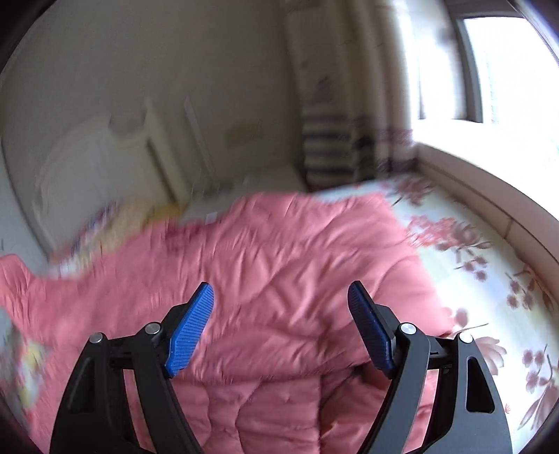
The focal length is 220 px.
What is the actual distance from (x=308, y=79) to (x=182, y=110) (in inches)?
23.61

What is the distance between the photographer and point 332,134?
0.644 meters

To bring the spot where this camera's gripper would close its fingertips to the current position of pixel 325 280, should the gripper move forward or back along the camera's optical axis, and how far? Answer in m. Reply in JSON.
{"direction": "forward", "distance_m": 0.025}

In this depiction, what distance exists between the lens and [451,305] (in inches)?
5.48

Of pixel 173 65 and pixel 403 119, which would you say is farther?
pixel 173 65

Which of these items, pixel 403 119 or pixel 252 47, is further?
pixel 252 47

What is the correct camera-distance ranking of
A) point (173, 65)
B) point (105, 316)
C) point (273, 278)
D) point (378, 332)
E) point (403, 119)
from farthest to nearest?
point (173, 65), point (403, 119), point (105, 316), point (273, 278), point (378, 332)

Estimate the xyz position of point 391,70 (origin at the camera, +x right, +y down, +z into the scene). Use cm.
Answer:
(18.2, -26.4, 24.5)

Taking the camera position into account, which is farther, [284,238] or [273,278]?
[284,238]

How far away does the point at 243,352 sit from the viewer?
140 mm

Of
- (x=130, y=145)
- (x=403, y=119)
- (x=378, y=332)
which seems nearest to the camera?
(x=378, y=332)

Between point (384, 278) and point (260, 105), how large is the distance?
952 millimetres

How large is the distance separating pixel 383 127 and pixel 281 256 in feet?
1.013

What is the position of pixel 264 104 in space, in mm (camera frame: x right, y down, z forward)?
(-76, -569, 857)

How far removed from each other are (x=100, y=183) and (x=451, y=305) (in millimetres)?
1465

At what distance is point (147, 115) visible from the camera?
30.09 inches

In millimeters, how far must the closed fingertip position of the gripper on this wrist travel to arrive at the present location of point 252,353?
56

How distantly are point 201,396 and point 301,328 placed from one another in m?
0.093

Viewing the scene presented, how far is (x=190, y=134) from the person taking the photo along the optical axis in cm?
88.6

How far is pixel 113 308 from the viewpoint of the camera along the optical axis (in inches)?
8.61

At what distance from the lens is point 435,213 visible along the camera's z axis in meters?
0.241

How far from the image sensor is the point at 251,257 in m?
0.222

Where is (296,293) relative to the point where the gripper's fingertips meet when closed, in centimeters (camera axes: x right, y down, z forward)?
(1.0, 1.0, 2.6)

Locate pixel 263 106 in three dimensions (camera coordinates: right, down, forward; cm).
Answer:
(-8.0, -56.5, 86.2)

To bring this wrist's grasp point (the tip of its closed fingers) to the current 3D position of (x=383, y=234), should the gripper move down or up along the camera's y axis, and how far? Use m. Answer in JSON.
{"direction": "up", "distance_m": 0.033}

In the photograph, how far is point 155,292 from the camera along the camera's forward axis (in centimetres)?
22.9

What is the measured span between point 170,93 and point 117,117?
1.119 ft
